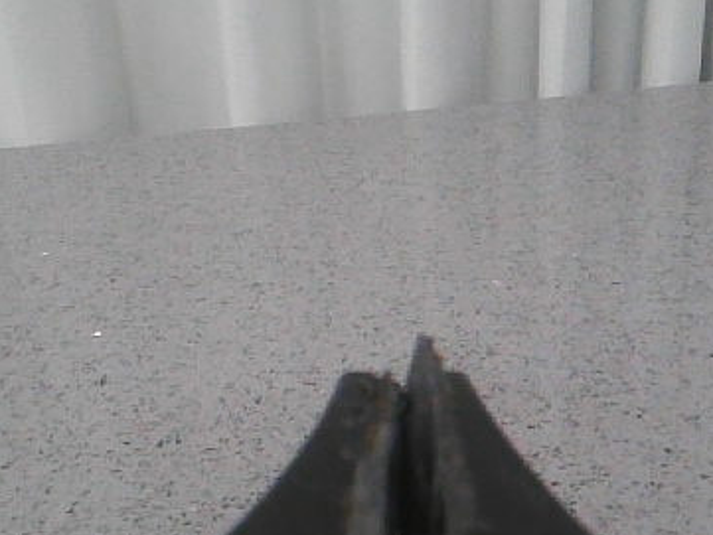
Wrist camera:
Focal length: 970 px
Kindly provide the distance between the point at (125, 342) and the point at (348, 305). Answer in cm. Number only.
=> 11
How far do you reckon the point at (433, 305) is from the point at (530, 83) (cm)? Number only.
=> 33
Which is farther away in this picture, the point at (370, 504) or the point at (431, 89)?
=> point at (431, 89)
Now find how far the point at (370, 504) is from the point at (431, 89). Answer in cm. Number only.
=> 67
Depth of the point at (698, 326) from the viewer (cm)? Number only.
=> 45
